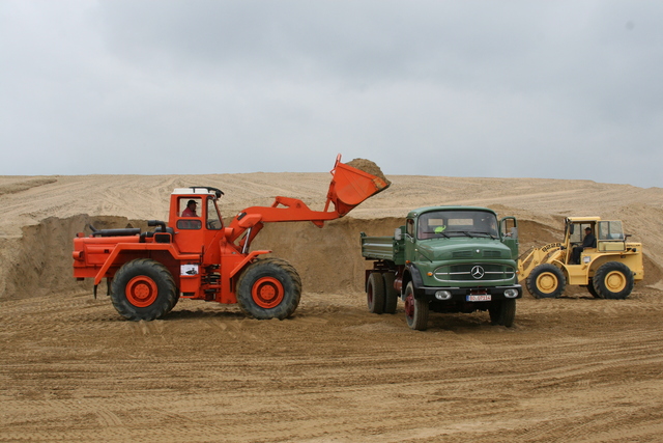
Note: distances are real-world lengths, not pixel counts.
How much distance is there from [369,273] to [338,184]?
9.60 feet

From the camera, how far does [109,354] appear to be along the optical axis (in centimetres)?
878

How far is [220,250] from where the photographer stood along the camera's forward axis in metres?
12.3

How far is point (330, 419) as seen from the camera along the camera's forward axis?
18.6 feet

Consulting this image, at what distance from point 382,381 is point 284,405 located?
1459 mm

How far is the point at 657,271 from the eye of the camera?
2038cm

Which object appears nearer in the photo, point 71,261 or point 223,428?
point 223,428

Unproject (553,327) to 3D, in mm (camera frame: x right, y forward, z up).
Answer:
(4136, 11312, -1967)

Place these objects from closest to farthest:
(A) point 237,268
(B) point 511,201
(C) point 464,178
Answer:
(A) point 237,268, (B) point 511,201, (C) point 464,178

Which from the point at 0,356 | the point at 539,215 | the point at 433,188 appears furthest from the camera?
the point at 433,188

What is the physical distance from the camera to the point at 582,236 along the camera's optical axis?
1716 centimetres

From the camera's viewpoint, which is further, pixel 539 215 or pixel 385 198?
pixel 385 198

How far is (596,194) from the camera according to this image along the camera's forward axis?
38.3 metres

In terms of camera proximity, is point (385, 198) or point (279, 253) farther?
point (385, 198)

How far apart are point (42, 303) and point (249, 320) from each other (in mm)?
5963

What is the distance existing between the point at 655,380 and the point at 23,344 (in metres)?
8.88

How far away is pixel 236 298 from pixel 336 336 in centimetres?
264

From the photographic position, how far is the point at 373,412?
5.85m

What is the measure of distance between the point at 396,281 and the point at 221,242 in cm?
367

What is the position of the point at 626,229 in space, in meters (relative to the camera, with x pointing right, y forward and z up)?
(12.00, 24.75, -0.34)

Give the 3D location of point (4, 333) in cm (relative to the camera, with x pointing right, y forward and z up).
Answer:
(-568, 1055, -194)

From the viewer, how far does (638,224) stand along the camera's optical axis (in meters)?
25.7

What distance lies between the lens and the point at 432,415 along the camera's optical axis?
18.9ft
